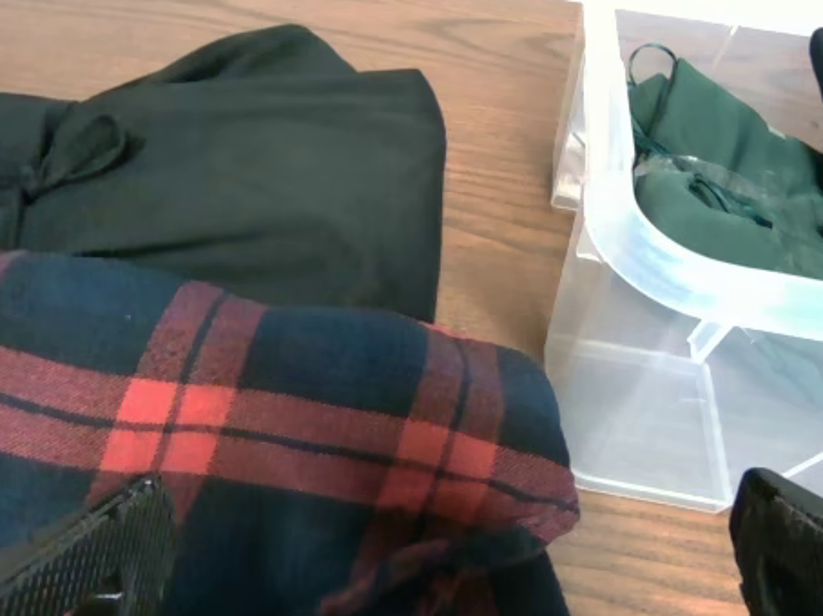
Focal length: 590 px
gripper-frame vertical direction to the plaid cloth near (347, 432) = down
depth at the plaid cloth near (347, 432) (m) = 0.18
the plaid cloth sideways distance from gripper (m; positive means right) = -0.03
